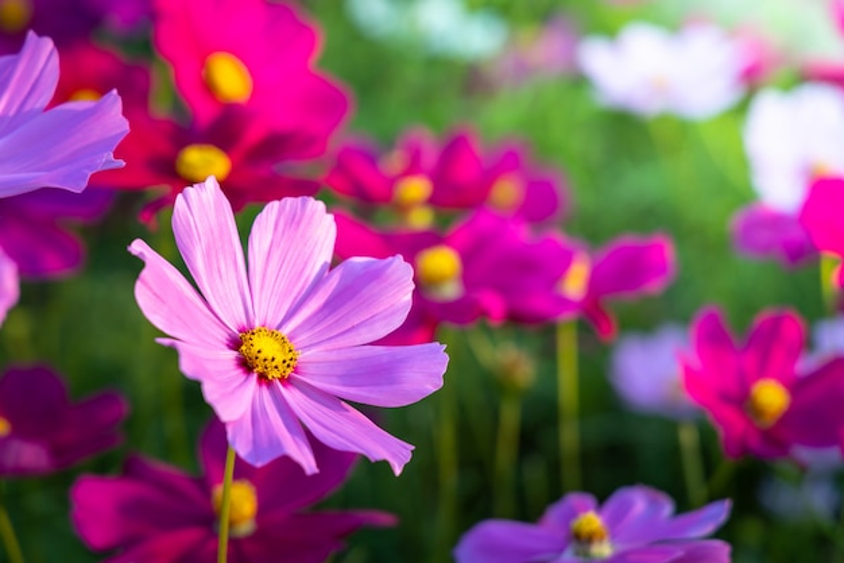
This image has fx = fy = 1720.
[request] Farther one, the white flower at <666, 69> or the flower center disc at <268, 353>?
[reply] the white flower
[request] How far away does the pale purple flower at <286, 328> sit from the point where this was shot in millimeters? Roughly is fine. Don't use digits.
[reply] four hundred three millimetres
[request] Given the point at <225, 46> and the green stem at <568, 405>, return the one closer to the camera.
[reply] the point at <225, 46>
